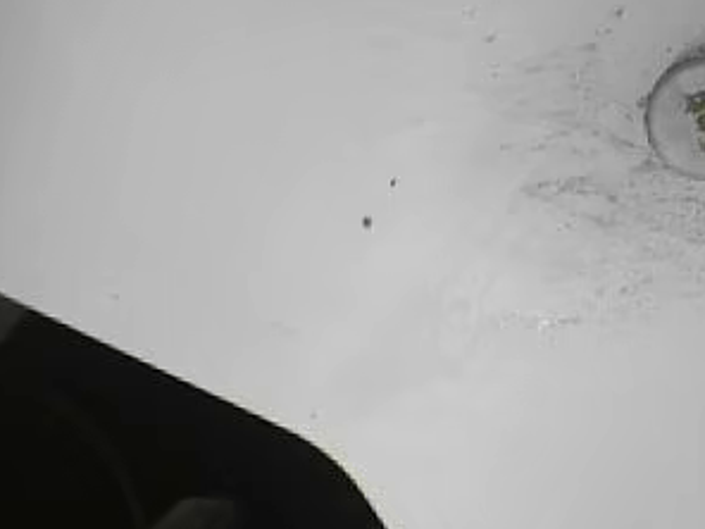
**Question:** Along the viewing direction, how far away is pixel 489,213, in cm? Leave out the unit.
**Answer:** 30.8

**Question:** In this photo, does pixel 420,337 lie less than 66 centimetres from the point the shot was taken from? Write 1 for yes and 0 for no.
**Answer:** 1

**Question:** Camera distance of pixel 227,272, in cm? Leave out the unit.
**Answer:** 33.0

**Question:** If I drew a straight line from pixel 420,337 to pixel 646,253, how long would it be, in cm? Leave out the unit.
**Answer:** 6.6

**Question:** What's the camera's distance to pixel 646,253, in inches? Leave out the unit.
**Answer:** 11.8

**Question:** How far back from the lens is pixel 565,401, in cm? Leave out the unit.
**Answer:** 31.4

